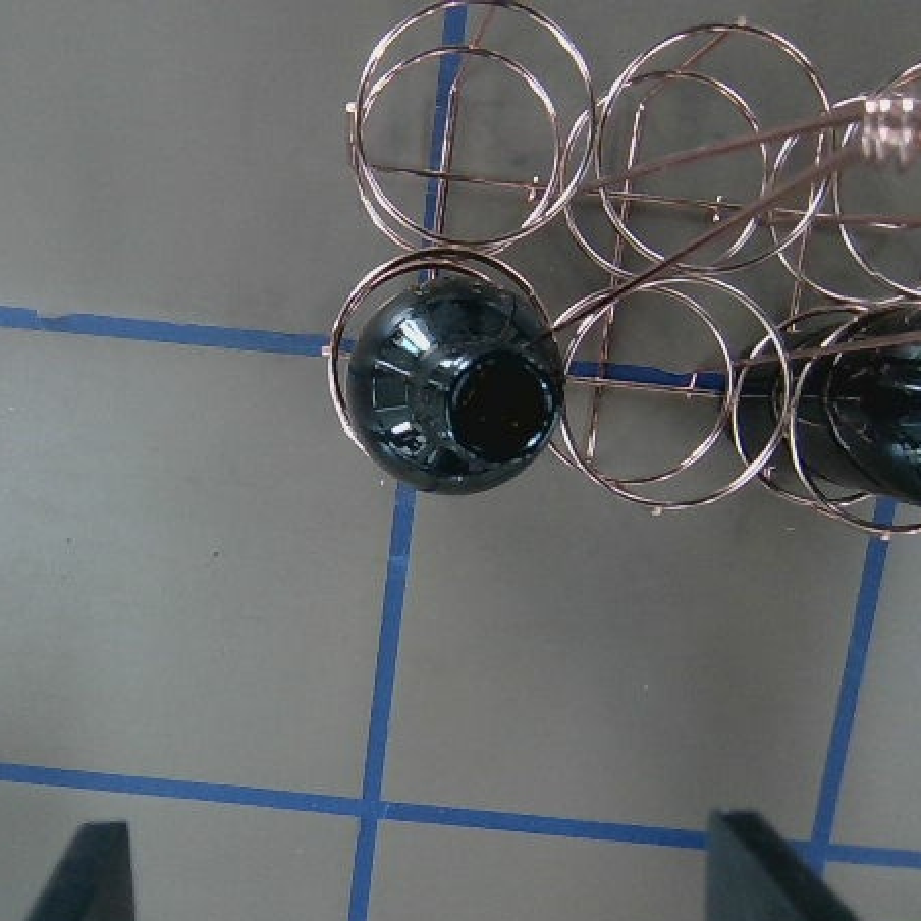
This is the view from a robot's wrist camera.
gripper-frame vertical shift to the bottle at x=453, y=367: Up: 0.081m.
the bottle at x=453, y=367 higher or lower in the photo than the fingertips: Higher.
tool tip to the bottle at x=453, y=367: 0.106m.
